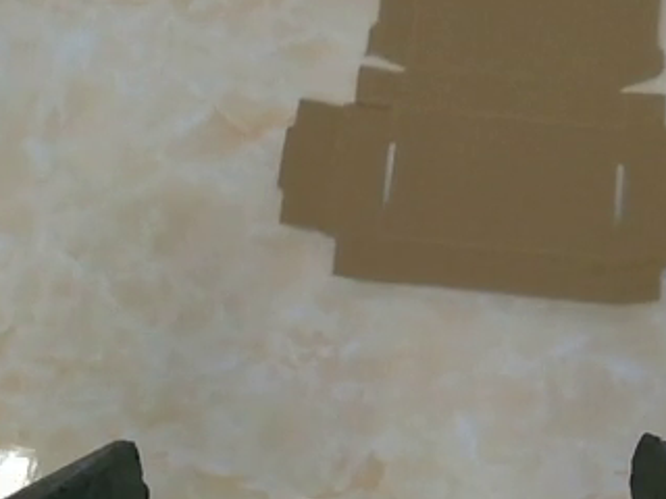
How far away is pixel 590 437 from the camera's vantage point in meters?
0.399

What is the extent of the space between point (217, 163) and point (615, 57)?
0.232 m

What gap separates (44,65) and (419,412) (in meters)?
0.295

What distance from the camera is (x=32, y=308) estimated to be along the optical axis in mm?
453

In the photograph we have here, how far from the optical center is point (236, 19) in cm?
49.9

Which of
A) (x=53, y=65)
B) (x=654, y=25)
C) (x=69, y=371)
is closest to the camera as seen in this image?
(x=69, y=371)

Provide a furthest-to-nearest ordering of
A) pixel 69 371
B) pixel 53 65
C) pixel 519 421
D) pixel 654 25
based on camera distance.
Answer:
pixel 53 65 → pixel 654 25 → pixel 69 371 → pixel 519 421

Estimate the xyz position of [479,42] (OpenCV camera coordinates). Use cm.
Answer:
(8.5, -11.7, 47.7)

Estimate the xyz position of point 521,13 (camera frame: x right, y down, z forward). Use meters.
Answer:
(0.110, -0.135, 0.481)

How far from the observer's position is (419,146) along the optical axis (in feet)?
1.508

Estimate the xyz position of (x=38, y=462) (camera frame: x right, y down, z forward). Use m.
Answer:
(-0.151, 0.111, 0.425)

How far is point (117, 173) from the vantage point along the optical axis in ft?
1.554

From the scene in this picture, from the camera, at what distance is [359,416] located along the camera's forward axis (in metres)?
0.415

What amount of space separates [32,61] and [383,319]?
257 millimetres

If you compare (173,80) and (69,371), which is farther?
(173,80)

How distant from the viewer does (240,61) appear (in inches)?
19.26

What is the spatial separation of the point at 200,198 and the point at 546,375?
21.1 centimetres

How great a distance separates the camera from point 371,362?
42.3 centimetres

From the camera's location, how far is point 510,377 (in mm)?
413

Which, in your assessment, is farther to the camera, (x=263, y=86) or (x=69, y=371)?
(x=263, y=86)

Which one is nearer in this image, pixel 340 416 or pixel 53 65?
pixel 340 416

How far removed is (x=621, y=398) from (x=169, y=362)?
9.31 inches

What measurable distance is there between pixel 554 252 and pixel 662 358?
0.080m
